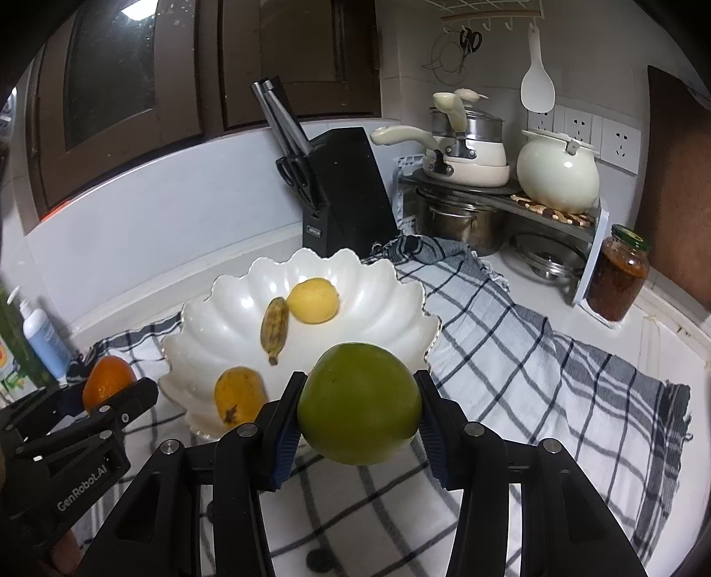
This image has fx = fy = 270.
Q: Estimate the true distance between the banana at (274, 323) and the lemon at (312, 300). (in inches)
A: 2.1 in
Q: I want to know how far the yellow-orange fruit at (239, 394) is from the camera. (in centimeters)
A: 21.1 cm
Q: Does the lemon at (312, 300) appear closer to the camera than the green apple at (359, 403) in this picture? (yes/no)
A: No
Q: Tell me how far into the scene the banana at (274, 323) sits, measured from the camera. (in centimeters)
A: 31.0 cm
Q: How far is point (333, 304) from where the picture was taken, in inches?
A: 12.9 in
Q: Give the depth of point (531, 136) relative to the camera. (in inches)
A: 12.6 in
